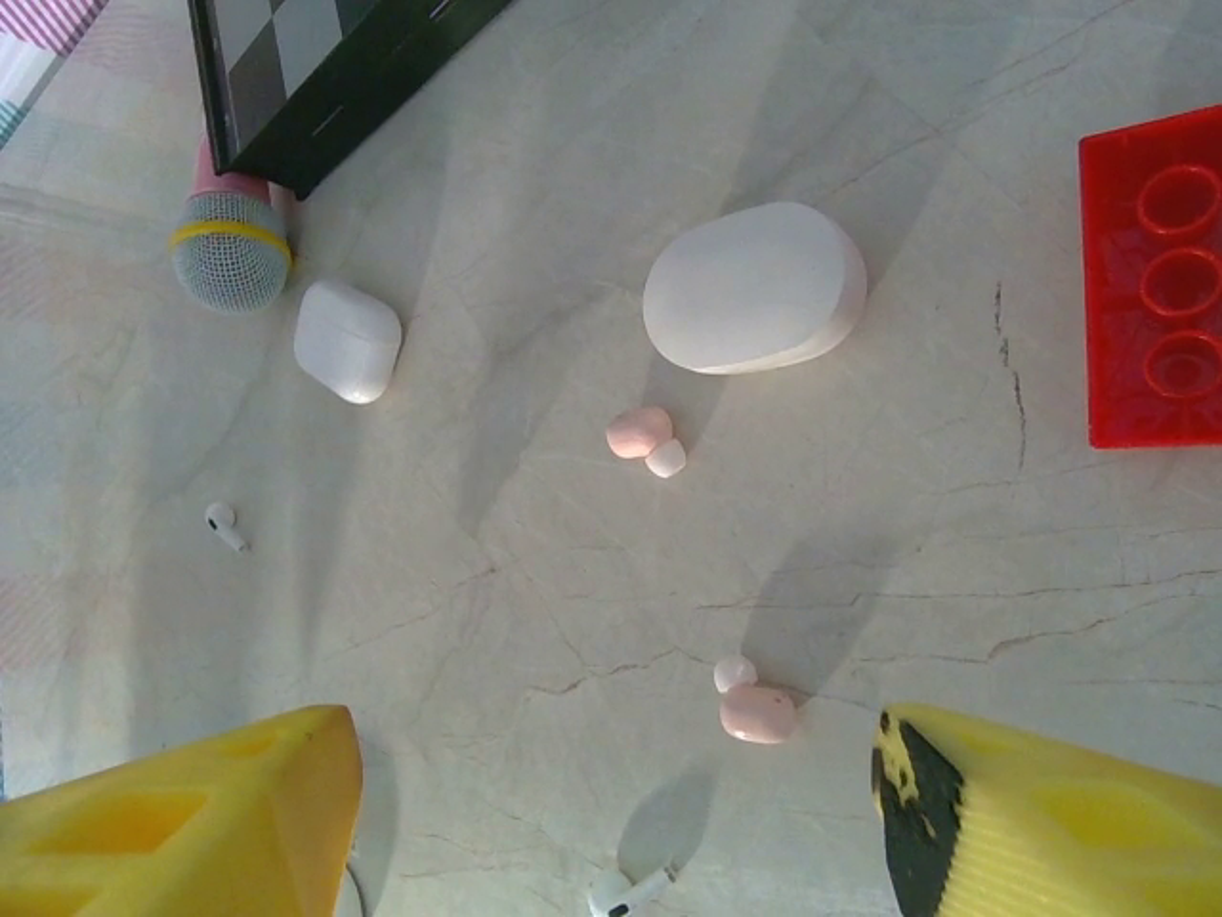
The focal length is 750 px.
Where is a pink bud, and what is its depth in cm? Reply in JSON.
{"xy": [755, 711], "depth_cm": 20.9}
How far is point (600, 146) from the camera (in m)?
0.26
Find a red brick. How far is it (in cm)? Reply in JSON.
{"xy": [1152, 277], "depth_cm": 14.6}
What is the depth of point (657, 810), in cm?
24.0
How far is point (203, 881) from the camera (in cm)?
6.0
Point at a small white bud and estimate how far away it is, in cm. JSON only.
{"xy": [226, 522], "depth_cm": 39.6}
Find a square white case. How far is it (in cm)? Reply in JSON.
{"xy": [348, 341], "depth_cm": 30.7}
